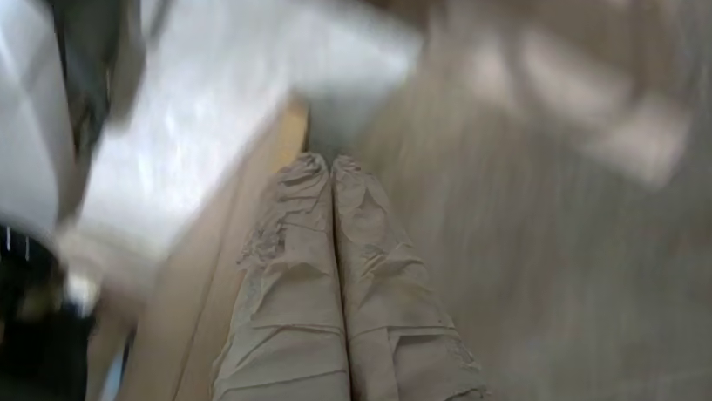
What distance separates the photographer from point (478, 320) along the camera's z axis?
467 mm

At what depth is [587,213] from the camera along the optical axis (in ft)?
1.347

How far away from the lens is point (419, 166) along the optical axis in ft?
2.178

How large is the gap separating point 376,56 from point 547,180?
1.331 ft

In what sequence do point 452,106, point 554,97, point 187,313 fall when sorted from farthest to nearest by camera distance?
point 187,313 → point 452,106 → point 554,97

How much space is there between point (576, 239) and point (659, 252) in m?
0.065

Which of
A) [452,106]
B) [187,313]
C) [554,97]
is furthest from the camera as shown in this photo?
[187,313]

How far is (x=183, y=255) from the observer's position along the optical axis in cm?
111.3

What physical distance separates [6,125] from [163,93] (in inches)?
11.87

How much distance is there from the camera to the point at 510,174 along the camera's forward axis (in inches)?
20.00

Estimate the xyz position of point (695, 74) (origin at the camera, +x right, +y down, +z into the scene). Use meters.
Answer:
(0.211, -0.079, 0.381)

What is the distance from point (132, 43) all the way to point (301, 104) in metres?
0.278

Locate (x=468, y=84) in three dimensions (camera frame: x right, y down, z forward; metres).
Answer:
(0.121, -0.129, 0.640)

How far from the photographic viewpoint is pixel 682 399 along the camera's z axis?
30.3cm

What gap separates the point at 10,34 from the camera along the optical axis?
0.527m

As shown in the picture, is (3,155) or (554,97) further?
(3,155)

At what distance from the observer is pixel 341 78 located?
83.9 centimetres

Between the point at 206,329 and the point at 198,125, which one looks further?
the point at 198,125

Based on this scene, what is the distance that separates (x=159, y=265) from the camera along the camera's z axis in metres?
1.308

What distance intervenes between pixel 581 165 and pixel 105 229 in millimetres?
1110

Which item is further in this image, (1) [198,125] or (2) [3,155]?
(1) [198,125]

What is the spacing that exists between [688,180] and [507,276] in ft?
0.483

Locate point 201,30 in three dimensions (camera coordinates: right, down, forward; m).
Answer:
(-0.226, -0.248, 0.794)
